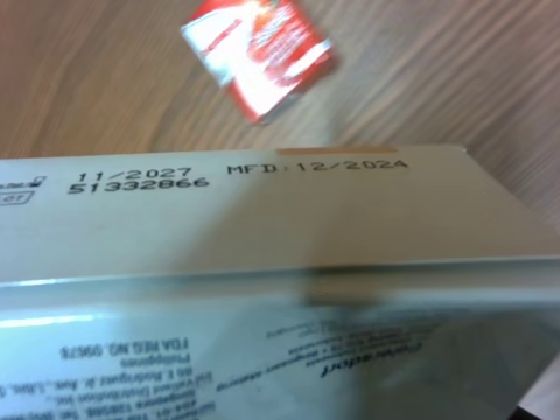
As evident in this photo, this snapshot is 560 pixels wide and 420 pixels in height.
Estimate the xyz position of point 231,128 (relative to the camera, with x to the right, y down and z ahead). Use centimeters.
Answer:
(-3.9, -6.5, 30.0)

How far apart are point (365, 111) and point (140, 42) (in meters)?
0.19

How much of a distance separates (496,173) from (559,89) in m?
0.06

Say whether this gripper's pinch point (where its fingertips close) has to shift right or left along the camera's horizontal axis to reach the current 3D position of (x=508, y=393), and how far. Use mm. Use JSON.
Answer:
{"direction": "right", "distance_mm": 44}

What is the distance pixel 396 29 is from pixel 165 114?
186 mm

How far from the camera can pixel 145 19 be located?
29.6 cm

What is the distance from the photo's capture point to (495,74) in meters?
0.25

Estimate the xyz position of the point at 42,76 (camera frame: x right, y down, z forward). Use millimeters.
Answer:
(-220, -124, 333)

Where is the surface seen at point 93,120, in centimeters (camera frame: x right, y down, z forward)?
(-16.9, -8.1, 33.0)

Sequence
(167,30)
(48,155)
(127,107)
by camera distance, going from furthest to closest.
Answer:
1. (48,155)
2. (127,107)
3. (167,30)

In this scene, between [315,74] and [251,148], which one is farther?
[251,148]

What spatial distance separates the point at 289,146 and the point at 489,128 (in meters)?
0.13

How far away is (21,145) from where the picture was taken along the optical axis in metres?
0.36

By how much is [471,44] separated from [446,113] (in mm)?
44

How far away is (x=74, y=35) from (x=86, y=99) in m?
0.06

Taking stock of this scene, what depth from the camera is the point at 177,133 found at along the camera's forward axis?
312mm

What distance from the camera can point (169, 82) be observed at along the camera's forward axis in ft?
1.00

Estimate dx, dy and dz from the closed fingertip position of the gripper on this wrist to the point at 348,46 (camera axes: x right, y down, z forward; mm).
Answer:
(54, -148, 170)

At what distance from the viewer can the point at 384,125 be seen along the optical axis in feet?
0.89

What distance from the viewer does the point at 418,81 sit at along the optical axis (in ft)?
0.85

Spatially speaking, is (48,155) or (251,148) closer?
(251,148)

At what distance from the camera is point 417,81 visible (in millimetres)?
260

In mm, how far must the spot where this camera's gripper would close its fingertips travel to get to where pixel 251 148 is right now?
222

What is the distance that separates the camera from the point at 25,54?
33.2cm

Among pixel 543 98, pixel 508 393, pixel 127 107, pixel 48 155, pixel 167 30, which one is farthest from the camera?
pixel 48 155
